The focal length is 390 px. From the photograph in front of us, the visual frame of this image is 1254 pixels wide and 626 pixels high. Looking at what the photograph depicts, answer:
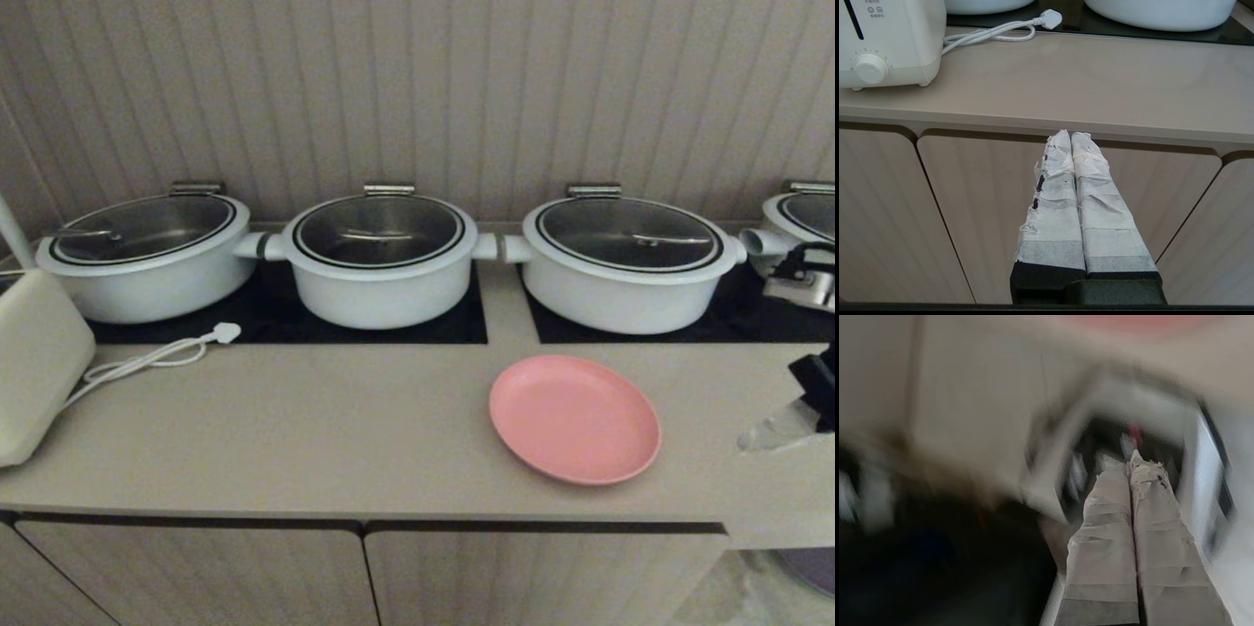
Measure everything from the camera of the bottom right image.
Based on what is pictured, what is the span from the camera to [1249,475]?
103.9 centimetres

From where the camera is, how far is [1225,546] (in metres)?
1.126

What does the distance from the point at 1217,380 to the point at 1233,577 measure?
1114 mm

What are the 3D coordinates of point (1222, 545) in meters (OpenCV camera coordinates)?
(0.546, 0.231, 1.127)

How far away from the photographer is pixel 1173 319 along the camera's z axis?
0.226m

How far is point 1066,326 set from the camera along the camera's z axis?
0.265 meters

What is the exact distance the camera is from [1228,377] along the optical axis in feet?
0.712

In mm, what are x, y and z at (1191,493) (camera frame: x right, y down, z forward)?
(329, 52, 844)

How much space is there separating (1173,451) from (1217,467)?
15.1cm

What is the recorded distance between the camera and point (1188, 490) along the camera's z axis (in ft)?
2.769

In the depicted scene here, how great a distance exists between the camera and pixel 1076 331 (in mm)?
262

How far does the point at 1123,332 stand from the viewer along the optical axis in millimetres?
244

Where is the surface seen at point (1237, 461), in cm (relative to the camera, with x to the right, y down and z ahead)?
(54.5, -2.9, 104.8)

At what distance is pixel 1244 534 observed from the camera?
1.086 m
